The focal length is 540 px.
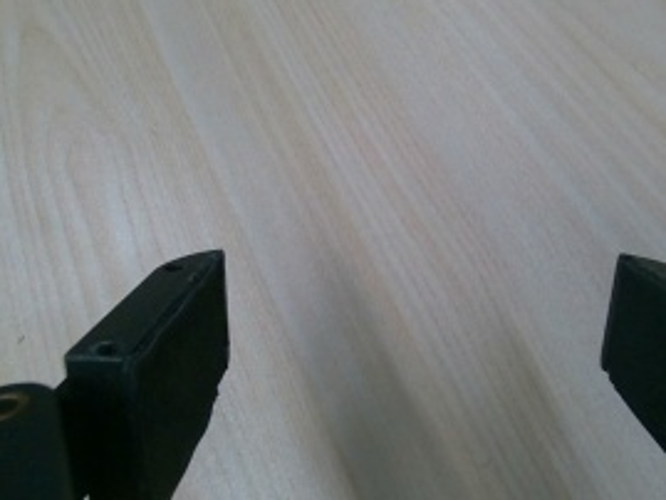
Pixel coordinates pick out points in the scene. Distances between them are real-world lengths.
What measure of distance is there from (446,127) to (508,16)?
0.042 meters

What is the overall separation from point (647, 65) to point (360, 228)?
0.095 metres

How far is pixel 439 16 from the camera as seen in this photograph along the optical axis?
0.534 ft

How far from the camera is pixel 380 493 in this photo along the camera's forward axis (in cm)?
12.7

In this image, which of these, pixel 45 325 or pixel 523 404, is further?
pixel 45 325

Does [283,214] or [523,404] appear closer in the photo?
[523,404]

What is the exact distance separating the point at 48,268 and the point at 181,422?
0.101 meters

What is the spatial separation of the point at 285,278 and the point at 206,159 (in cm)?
4.5

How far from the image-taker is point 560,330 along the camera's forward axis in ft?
0.430

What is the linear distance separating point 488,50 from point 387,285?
0.077 metres

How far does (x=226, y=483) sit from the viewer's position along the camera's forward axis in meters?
0.133

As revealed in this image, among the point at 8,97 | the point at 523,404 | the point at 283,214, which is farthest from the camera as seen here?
the point at 8,97

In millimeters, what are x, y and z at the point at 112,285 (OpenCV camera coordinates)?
(-61, 10, 153)

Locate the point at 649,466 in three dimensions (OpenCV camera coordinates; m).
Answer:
(0.073, 0.050, 0.120)

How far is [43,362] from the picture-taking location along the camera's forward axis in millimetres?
149

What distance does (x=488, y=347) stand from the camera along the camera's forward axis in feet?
0.436

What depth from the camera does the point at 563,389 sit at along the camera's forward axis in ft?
0.418

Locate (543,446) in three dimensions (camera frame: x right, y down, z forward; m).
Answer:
(0.050, 0.046, 0.124)

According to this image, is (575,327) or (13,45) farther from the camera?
(13,45)

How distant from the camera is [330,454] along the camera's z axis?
0.131 meters

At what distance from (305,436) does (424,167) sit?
7.8 centimetres

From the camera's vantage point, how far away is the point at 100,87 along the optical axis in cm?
17.4

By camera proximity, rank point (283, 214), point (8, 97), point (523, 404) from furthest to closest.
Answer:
point (8, 97)
point (283, 214)
point (523, 404)
